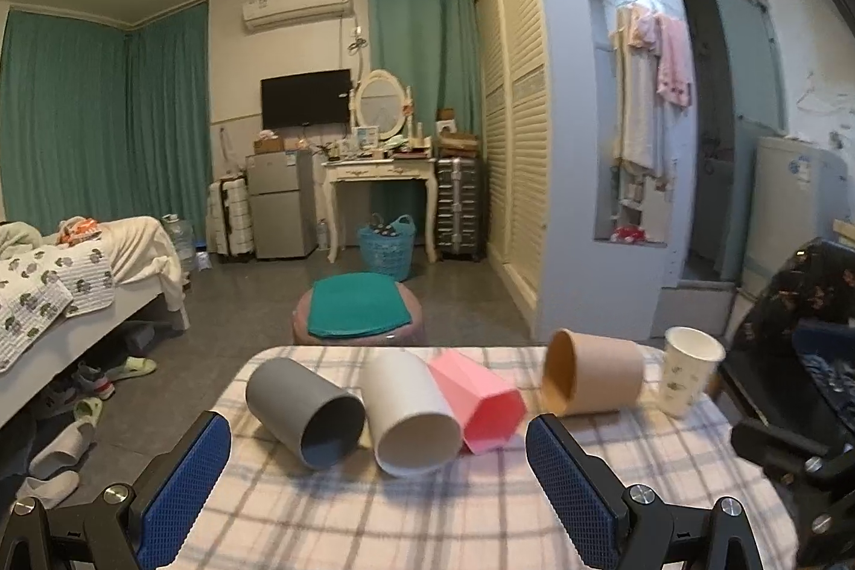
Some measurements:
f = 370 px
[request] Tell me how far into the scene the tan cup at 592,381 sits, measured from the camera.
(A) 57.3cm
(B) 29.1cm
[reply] B
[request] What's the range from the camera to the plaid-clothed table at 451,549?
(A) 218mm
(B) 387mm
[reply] A
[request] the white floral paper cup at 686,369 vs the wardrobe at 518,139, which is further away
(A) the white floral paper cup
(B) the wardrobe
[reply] B
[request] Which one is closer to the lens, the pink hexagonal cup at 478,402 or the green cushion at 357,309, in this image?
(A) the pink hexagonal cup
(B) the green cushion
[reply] A
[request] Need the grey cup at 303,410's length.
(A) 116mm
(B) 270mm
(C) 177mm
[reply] A
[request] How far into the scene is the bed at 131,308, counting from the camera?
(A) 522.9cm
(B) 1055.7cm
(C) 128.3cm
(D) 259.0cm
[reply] C
